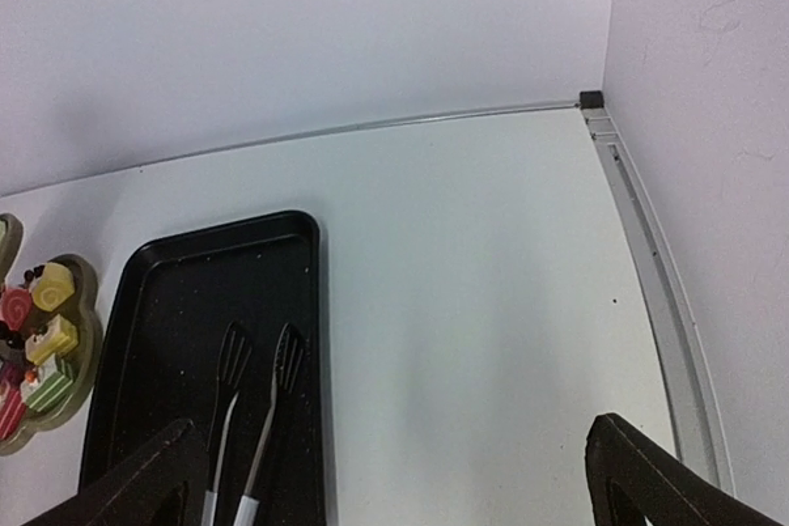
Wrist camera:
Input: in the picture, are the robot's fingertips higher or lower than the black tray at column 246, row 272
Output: lower
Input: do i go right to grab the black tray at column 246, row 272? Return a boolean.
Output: false
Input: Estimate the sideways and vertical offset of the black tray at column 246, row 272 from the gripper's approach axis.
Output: 15.2 centimeters left; 15.4 centimeters down
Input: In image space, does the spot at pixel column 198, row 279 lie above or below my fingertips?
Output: above
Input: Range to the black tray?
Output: about 44.1 centimeters
